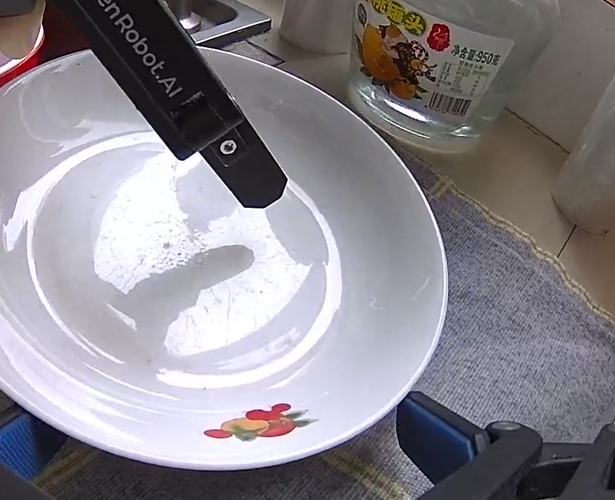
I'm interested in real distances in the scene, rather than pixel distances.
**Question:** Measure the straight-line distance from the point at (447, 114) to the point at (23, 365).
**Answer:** approximately 9.5in

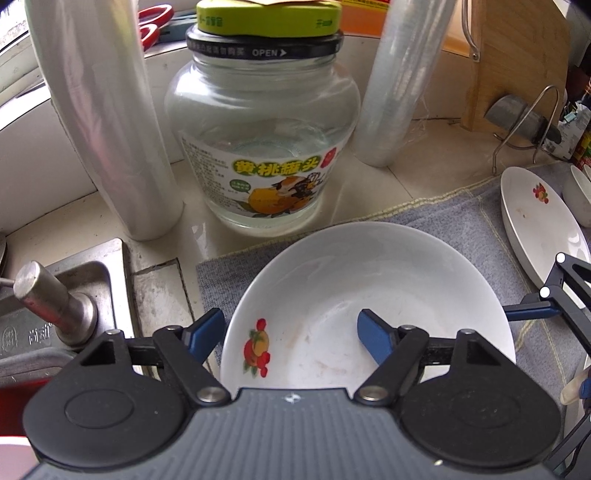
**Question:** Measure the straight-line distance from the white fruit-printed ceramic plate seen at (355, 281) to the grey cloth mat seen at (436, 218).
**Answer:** approximately 4.1in

